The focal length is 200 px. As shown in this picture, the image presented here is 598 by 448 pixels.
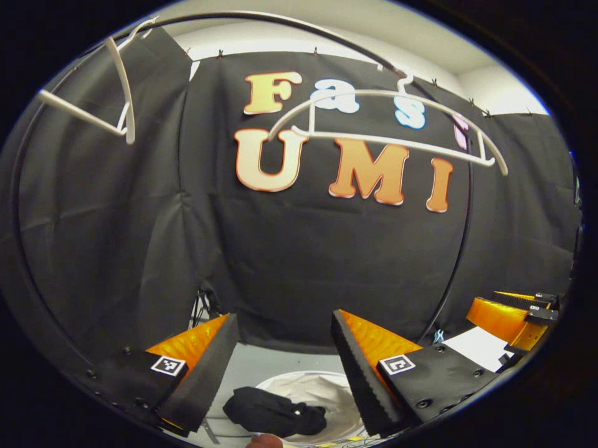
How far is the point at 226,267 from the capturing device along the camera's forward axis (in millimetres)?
855

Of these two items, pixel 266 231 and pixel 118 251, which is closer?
pixel 118 251

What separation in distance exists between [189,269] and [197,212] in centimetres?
29.9

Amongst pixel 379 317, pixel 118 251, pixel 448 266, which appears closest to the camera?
pixel 118 251

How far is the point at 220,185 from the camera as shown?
0.79 metres

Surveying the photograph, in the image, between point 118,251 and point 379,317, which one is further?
point 379,317

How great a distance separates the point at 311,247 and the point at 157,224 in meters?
0.64

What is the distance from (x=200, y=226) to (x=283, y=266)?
41.6 cm

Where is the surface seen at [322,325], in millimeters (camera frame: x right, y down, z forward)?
(129, 582, 889)

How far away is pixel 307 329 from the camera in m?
0.90

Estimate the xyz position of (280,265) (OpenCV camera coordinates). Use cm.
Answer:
(-7.9, 19.9, 82.2)

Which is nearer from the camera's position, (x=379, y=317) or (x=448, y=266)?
(x=448, y=266)

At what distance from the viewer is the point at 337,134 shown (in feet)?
2.38

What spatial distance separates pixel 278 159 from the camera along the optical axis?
0.76 m

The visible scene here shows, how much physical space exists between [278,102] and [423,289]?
46.22 inches

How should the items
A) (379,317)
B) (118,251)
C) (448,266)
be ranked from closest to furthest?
(118,251), (448,266), (379,317)

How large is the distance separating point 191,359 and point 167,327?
2.919 ft

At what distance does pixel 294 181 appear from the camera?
0.77 m

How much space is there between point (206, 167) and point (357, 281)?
2.904 feet

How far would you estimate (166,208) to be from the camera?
0.69 meters

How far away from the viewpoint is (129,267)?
506 millimetres

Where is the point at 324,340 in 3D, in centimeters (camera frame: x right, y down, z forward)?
(15.8, 72.8, 92.6)

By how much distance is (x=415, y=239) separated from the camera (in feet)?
2.51
